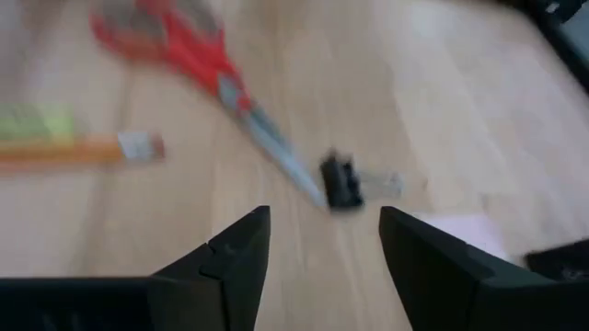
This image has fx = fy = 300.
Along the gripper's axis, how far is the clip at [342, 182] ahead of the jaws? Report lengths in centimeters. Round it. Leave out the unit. 6
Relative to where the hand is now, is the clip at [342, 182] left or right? right
